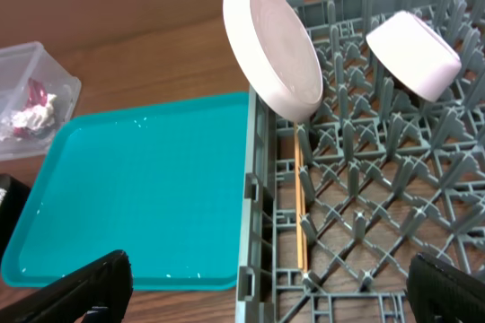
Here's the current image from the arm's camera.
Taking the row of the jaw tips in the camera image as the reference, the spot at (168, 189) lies above it.
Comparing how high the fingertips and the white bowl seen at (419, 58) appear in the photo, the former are lower.
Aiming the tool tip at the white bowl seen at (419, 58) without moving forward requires 165 mm to the right and 41 mm up.
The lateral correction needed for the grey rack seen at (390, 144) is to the right.
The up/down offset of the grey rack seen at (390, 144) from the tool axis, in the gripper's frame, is 58 mm down.
